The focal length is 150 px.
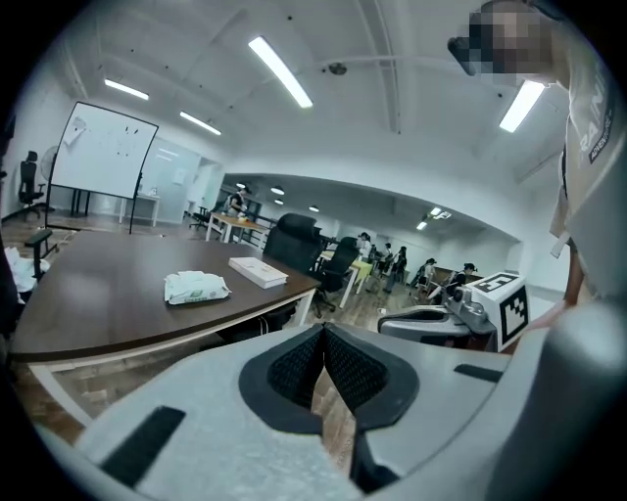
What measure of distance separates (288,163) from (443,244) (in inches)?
216.38

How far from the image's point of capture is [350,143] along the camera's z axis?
2540 mm

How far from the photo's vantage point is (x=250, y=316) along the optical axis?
47.0 centimetres

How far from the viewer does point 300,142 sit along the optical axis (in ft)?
9.87

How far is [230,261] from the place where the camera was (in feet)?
2.29

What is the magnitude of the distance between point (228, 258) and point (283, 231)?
19.93 inches

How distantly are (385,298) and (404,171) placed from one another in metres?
3.00

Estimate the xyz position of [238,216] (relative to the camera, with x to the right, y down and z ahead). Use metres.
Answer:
(-1.851, -0.789, 3.152)

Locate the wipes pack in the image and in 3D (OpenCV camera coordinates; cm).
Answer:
(195, 288), at (-35.2, 10.8, 34.7)

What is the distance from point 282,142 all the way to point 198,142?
2.76 m

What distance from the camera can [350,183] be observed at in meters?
2.56

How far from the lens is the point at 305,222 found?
1.06 metres

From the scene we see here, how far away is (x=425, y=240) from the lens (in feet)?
14.78

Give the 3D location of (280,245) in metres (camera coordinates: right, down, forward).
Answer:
(-0.300, -0.044, 1.160)

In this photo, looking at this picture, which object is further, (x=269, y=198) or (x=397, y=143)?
(x=269, y=198)

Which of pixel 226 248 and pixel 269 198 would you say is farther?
pixel 269 198

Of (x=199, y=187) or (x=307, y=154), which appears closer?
(x=307, y=154)

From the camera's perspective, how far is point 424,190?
201.1 centimetres
